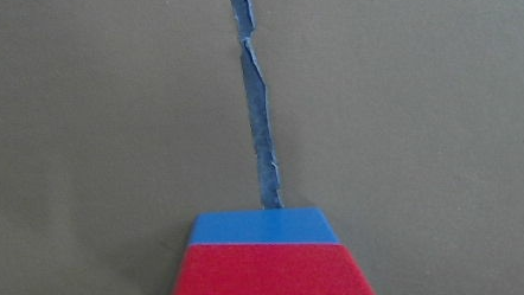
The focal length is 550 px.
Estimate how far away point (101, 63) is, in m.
0.219
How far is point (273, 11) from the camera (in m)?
0.220
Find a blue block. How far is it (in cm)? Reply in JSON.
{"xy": [294, 224], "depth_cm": 19.6}
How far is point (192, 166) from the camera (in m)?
0.220
